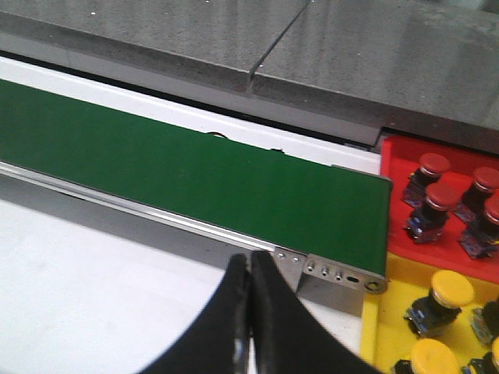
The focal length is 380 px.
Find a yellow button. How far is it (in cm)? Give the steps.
Position in the image: (453, 288)
Edges: (433, 289), (472, 289)
Size in the image = 472 - 433 = 39 px
Real size ≈ 3.6 cm
Distance = focal length · real size / size in the image = 380 · 3.6 / 39 = 35.1 cm
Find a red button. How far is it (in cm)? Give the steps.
Position in the image: (433, 163)
Edges: (423, 155), (446, 170)
Size in the image = √((446 - 423)² + (170 - 155)²) = 27 px
Real size ≈ 3.4 cm
Distance = focal length · real size / size in the image = 380 · 3.4 / 27 = 47.9 cm
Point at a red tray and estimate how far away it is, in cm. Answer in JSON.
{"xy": [401, 152], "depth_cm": 62.4}
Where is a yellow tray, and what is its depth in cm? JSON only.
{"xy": [387, 340], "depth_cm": 39.5}
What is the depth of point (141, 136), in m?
0.505
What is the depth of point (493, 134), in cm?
55.1
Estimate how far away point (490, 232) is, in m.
0.457
